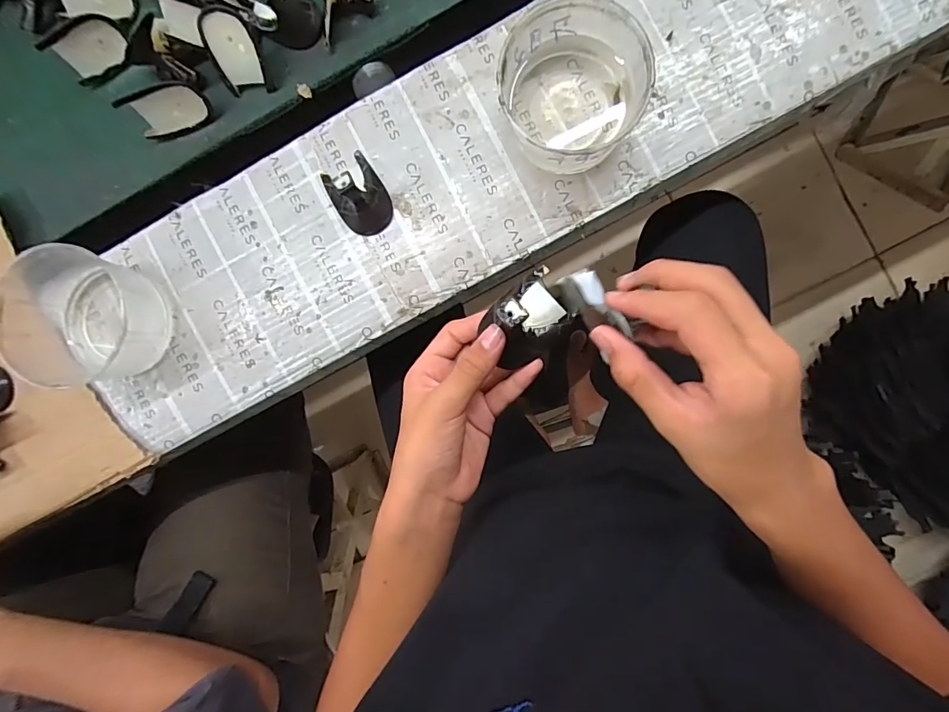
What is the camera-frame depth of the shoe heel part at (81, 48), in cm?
43.0
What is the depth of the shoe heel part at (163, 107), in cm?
42.8
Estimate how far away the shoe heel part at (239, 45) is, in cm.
41.8
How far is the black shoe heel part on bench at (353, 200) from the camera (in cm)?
39.9
